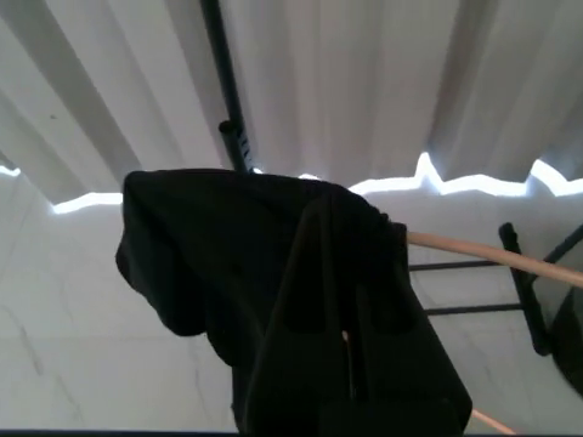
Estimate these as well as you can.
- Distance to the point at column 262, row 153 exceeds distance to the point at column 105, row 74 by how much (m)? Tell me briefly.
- Close to 0.285 m.
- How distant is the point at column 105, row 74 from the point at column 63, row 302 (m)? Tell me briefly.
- About 0.698 m apart.
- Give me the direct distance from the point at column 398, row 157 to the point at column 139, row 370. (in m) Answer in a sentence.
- It's about 0.995 m.
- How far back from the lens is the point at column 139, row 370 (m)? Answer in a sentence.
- The camera is 1.090 m from the point at column 139, row 370.
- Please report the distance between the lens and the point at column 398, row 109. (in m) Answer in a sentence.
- It's roughly 1.091 m from the lens.
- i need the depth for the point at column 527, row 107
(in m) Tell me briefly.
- 1.066 m.
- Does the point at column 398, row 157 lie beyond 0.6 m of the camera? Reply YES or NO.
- YES
